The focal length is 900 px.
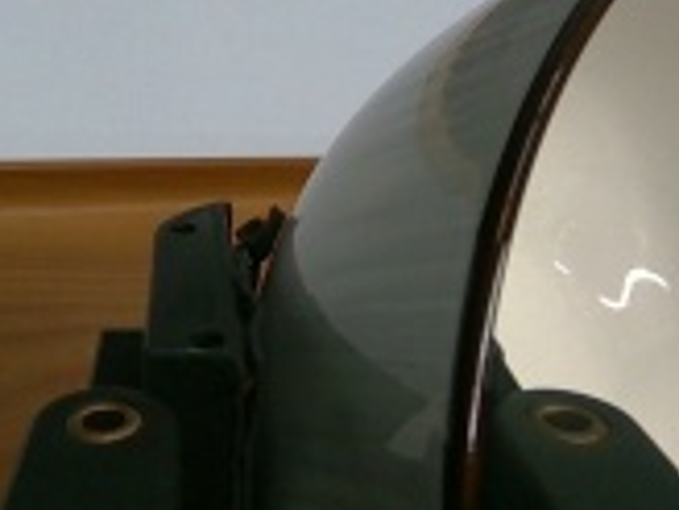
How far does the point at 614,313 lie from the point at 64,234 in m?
0.131

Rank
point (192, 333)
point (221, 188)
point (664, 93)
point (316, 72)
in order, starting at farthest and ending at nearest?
point (316, 72) > point (221, 188) > point (664, 93) > point (192, 333)

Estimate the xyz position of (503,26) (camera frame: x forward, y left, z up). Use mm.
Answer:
(97, -16, 24)

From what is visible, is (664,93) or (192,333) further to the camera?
(664,93)

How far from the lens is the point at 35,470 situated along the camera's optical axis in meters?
0.065

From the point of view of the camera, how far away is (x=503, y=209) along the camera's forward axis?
0.261 ft

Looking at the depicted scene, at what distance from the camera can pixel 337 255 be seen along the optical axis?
0.302 feet

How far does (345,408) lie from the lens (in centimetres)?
8.3

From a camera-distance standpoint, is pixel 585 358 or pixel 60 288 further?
pixel 60 288

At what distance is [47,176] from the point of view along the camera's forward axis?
0.221 metres

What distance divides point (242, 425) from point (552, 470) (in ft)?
0.101

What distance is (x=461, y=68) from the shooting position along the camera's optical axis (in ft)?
0.312

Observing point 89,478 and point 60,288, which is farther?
point 60,288

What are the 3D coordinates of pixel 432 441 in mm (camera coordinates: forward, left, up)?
(75, -7, -15)

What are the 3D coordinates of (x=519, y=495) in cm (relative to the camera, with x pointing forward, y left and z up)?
(7.1, -1.3, -1.8)

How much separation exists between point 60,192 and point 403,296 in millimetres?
164

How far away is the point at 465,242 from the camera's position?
80 millimetres

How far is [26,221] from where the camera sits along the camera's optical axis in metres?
0.219

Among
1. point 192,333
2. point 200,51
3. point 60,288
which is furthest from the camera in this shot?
point 200,51

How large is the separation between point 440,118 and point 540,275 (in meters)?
0.096

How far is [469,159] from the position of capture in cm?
8.4
